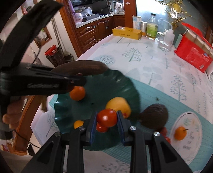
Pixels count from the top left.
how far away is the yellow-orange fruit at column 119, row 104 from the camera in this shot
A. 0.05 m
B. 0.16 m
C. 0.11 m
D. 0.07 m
B
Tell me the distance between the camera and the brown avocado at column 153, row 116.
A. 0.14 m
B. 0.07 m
A
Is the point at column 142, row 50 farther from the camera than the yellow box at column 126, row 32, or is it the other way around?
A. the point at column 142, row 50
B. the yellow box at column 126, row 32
B
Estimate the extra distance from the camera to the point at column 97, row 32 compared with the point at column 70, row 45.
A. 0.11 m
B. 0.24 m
B
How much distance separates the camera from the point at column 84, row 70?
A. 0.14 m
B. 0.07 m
A
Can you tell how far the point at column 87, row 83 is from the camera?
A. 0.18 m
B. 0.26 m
B
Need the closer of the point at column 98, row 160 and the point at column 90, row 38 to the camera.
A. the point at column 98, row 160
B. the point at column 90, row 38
A
